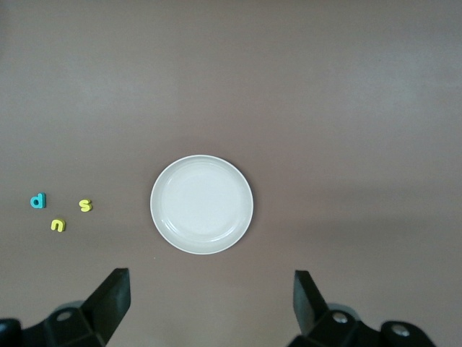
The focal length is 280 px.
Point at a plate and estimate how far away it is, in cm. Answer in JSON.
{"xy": [201, 195], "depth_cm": 55.4}
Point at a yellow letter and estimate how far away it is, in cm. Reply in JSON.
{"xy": [85, 204], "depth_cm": 56.0}
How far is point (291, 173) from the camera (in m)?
0.55
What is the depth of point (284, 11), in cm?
50.3
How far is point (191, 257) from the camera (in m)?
0.58
